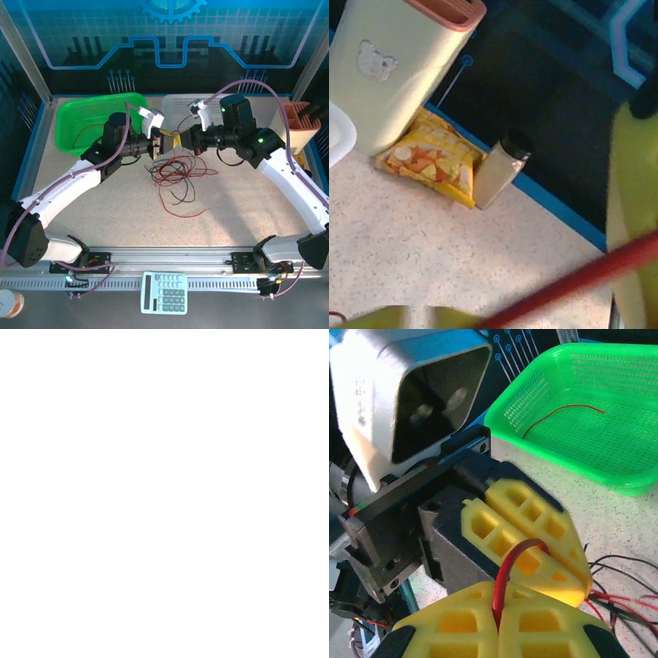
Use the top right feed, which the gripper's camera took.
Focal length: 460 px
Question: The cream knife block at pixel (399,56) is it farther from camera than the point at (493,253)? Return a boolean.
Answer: false

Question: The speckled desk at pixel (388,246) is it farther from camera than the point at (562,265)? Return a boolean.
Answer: false

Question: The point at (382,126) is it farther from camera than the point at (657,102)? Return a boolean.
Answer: true

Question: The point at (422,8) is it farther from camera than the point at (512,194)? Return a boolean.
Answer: false

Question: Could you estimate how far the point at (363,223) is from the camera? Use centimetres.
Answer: 48.4

